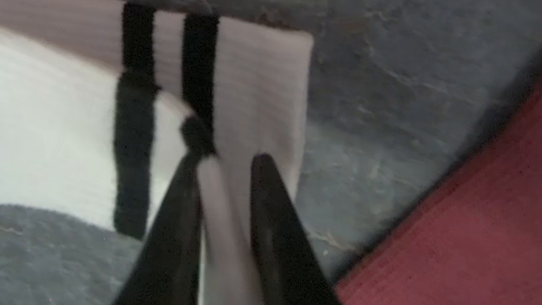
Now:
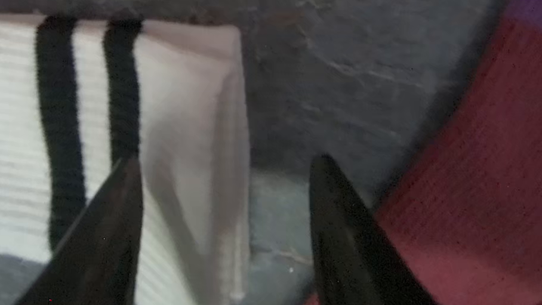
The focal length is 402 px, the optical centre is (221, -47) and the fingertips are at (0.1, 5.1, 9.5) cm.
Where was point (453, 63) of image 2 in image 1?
[506, 85]
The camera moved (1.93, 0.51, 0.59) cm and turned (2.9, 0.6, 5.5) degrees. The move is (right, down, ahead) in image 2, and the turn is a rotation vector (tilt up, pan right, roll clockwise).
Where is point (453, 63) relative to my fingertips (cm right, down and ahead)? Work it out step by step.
Match in image 1: (506, 85)
Lens distortion: small
Corrected for the turn = (506, 85) rotated by (-2.9, -0.6, -5.5) degrees = (517, 79)
Disparity in x = 517 - 453 = 64 px
Pixels from centre = 517 - 221 = 296 px
Depth = (focal length × move right - pixels from centre × move ahead) / disparity = (402 × 1.93 - 296 × 0.59) / 64 = (775.86 - 174.64) / 64 = 601.22 / 64 = 9.4 cm
Right of the camera ≈ 5.4 cm
Down from the camera ≈ 2.4 cm
Offset = (right, down, depth) - fingertips = (5.4, 2.4, 9.4) - (0.1, 5.1, 9.5) = (5.3, -2.7, -0.1) cm
Between the fingers? no
